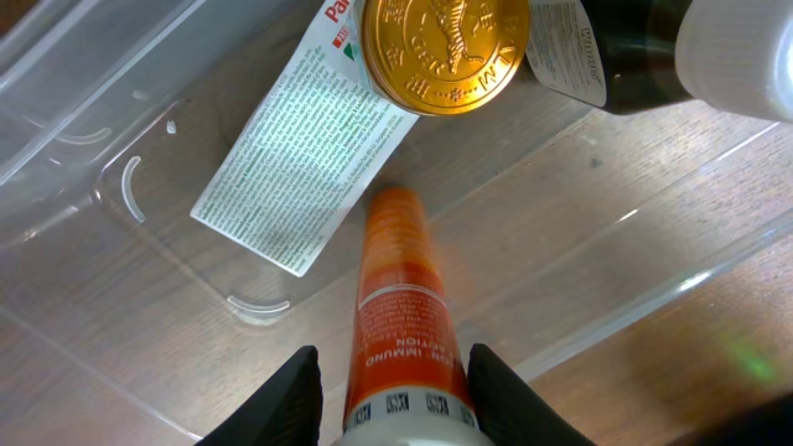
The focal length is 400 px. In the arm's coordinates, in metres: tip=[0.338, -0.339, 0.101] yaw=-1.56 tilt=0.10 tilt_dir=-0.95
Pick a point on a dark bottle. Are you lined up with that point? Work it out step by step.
Dark bottle: at (635, 55)
Where the gripper would land: (378, 211)
Gap right in the picture ≈ 0.062 m
Gap up in the picture ≈ 0.068 m
Picture right, in the arm's axes = (cos(yaw), sin(yaw)) = (cos(-1.56), sin(-1.56)) = (0.011, -1.000)
Picture up, in the arm's axes = (-sin(yaw), cos(yaw)) = (1.000, 0.011)
Move = gap right × picture right + gap up × picture up = 0.062 × (0.011, -1.000) + 0.068 × (1.000, 0.011) = (0.069, -0.061) m
Goal = tip + move = (0.338, -0.339) + (0.069, -0.061) = (0.407, -0.400) m
Length of the move = √(0.069² + (-0.061)²) = 0.092 m
Lined up (within 0.02 m)? 0.092 ≥ 0.02, so no
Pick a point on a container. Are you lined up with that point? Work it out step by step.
Container: at (604, 206)
Where the gripper would land: (378, 211)
Gap right in the picture ≈ 0.118 m
Gap up in the picture ≈ -0.003 m
Picture right, in the arm's axes = (cos(yaw), sin(yaw)) = (cos(-1.56), sin(-1.56)) = (0.011, -1.000)
Picture up, in the arm's axes = (-sin(yaw), cos(yaw)) = (1.000, 0.011)
Move = gap right × picture right + gap up × picture up = 0.118 × (0.011, -1.000) + (-0.003) × (1.000, 0.011) = (-0.002, -0.118) m
Goal = tip + move = (0.338, -0.339) + (-0.002, -0.118) = (0.336, -0.457) m
Length of the move = √((-0.002)² + (-0.118)²) = 0.118 m
Lined up (within 0.02 m)? 0.118 ≥ 0.02, so no
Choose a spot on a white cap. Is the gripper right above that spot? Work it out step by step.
White cap: at (734, 48)
Where the gripper would land: (378, 211)
Gap right in the picture ≈ 0.062 m
Gap up in the picture ≈ 0.069 m
Picture right, in the arm's axes = (cos(yaw), sin(yaw)) = (cos(-1.56), sin(-1.56)) = (0.011, -1.000)
Picture up, in the arm's axes = (-sin(yaw), cos(yaw)) = (1.000, 0.011)
Move = gap right × picture right + gap up × picture up = 0.062 × (0.011, -1.000) + 0.069 × (1.000, 0.011) = (0.070, -0.061) m
Goal = tip + move = (0.338, -0.339) + (0.070, -0.061) = (0.408, -0.400) m
Length of the move = √(0.070² + (-0.061)²) = 0.093 m
Lined up (within 0.02 m)? 0.093 ≥ 0.02, so no
